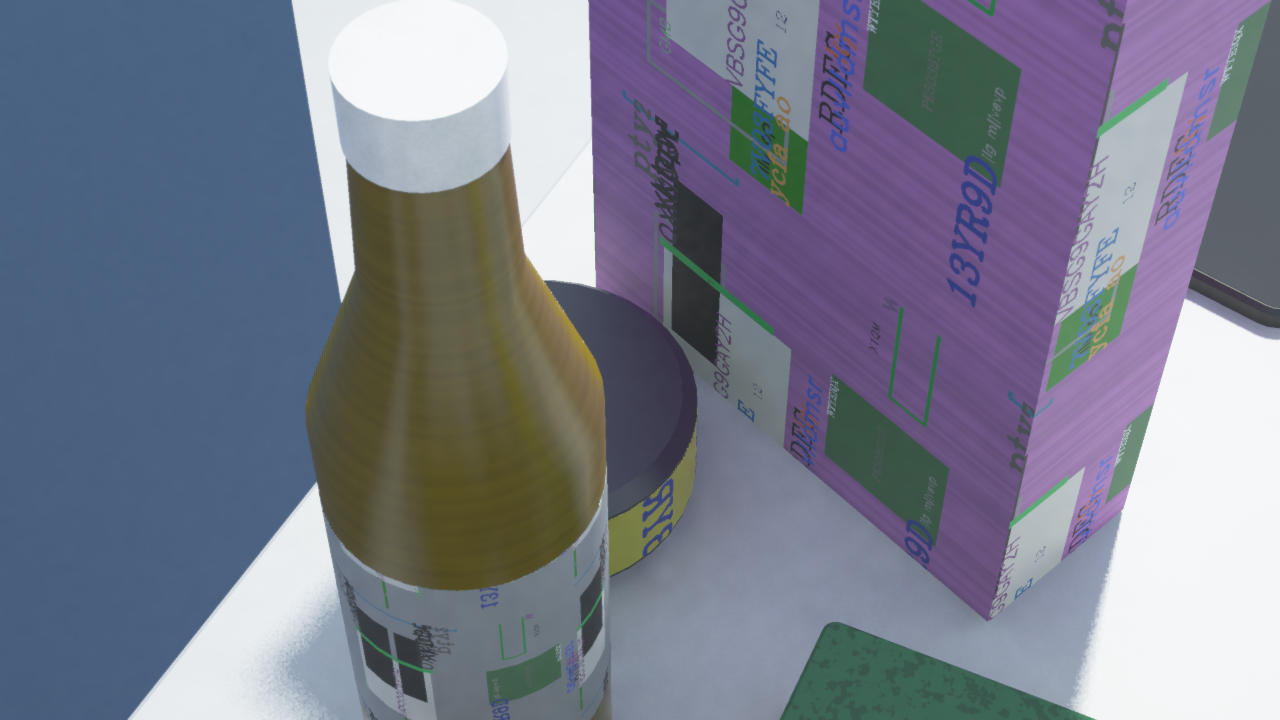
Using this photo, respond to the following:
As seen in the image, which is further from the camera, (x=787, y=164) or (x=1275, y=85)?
(x=1275, y=85)

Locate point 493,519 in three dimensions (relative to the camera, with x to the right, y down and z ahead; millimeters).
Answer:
(-28, 31, 420)

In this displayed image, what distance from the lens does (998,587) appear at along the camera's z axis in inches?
21.87

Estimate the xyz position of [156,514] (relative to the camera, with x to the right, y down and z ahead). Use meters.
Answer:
(-0.257, 0.082, 1.161)

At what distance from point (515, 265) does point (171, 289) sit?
28.37 inches

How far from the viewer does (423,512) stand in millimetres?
418

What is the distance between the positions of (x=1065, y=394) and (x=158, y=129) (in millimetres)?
620

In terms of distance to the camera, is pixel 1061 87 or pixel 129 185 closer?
pixel 1061 87

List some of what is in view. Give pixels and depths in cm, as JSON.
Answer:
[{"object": "bottle", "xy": [455, 400], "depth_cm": 40.5}]

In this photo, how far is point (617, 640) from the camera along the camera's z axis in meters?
0.56

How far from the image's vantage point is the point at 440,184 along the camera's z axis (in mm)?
369

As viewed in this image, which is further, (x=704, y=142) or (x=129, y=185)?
(x=129, y=185)

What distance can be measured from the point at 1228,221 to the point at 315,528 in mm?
281

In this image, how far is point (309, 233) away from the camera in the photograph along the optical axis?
1195 mm

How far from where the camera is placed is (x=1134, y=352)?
1.708ft

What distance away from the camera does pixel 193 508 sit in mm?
1195

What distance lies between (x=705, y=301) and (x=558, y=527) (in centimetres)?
16.8

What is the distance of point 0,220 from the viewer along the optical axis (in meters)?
0.94
